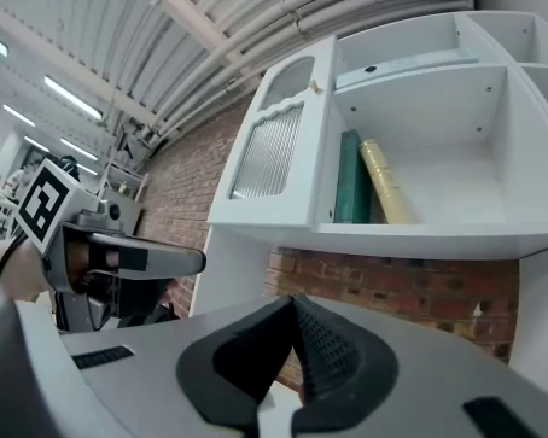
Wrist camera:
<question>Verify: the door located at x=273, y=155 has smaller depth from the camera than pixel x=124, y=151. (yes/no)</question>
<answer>yes</answer>
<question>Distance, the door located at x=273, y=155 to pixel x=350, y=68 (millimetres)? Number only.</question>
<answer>509</answer>
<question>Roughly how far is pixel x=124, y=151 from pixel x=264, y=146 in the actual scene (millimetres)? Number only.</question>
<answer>3824</answer>
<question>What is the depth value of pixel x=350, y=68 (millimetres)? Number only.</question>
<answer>509</answer>
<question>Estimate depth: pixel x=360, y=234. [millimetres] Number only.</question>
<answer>245</answer>
